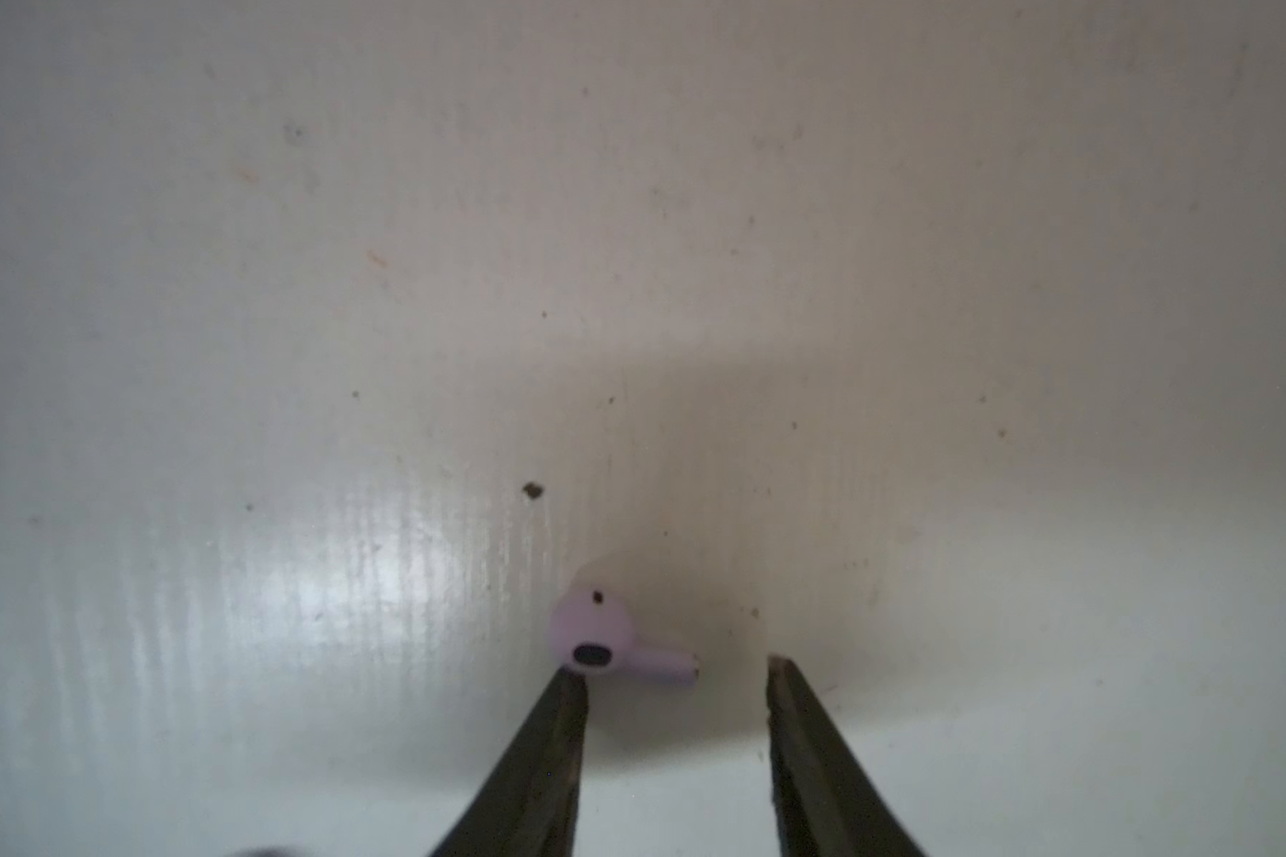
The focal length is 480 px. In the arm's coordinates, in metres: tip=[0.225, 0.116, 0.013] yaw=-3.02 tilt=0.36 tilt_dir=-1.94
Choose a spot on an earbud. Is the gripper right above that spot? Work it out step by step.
Earbud: at (604, 640)
Going straight down, the gripper lands at: (665, 667)
Offset right in the image ≈ -0.013 m
Offset up in the image ≈ 0.009 m
Image right, in the arm's axes = (cos(yaw), sin(yaw)) = (cos(-3.02), sin(-3.02)) = (-0.993, -0.121)
Image up, in the arm's axes = (-sin(yaw), cos(yaw)) = (0.121, -0.993)
Move = offset right × image right + offset up × image up = -0.013 × (-0.993, -0.121) + 0.009 × (0.121, -0.993) = (0.014, -0.007) m
Goal = tip + move = (0.225, 0.116) + (0.014, -0.007) = (0.239, 0.109) m
Length of the move = √(0.014² + (-0.007)²) = 0.016 m
Lined up (within 0.02 m)? 0.016 < 0.02, so yes
